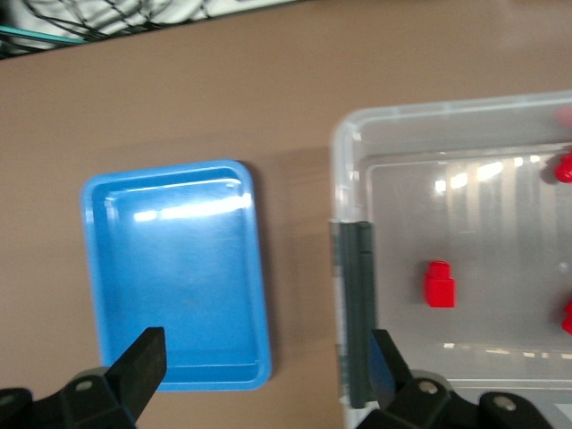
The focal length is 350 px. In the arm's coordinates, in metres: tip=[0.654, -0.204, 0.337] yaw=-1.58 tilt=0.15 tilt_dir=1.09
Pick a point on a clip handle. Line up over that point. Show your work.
Clip handle: pixel (352, 314)
Where the gripper would land: (313, 256)
Offset right in the picture ~ 0.047 m
Offset up in the picture ~ -0.033 m
Picture right, in the arm's axes = (cos(yaw), sin(yaw)) = (cos(-1.58), sin(-1.58)) = (-0.009, -1.000)
Picture up, in the arm's axes = (-sin(yaw), cos(yaw)) = (1.000, -0.009)
Move = offset right * picture right + offset up * picture up = 0.047 * (-0.009, -1.000) + (-0.033) * (1.000, -0.009) = (-0.033, -0.047) m
New position = tip + move = (0.654, -0.204) + (-0.033, -0.047) = (0.621, -0.251) m
Length of the move = sqrt((-0.033)**2 + (-0.047)**2) = 0.057 m
Lined up before the move (within 0.02 m)? 0.057 >= 0.02, so no
